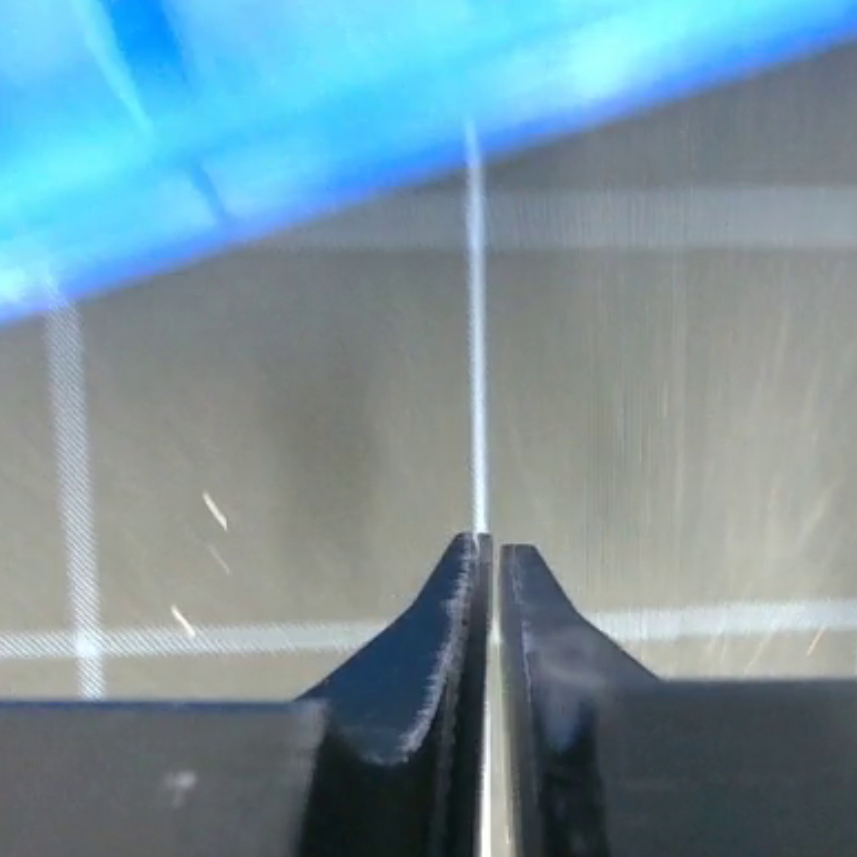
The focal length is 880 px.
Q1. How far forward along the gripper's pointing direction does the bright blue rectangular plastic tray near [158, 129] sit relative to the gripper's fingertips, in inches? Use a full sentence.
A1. For the fingertips to be even with the bright blue rectangular plastic tray near [158, 129], the arm must advance 1.6 in.

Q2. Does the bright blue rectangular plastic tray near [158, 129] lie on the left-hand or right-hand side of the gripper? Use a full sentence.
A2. Horizontally, the bright blue rectangular plastic tray near [158, 129] is offset from the gripper to the left.

